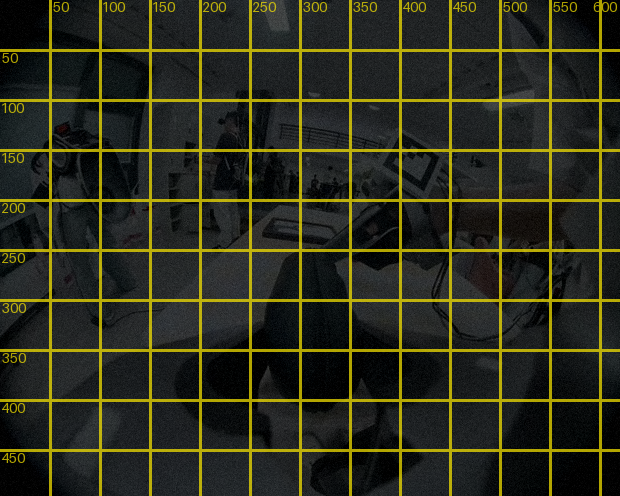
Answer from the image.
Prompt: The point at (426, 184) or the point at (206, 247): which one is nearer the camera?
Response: The point at (426, 184)

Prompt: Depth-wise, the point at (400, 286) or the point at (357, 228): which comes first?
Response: The point at (357, 228)

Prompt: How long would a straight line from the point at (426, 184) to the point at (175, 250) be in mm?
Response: 2215 mm

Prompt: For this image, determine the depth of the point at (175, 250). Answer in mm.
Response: 1508 mm

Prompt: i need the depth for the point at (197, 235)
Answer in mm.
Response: 1974 mm

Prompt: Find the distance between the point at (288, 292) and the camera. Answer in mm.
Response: 105 mm

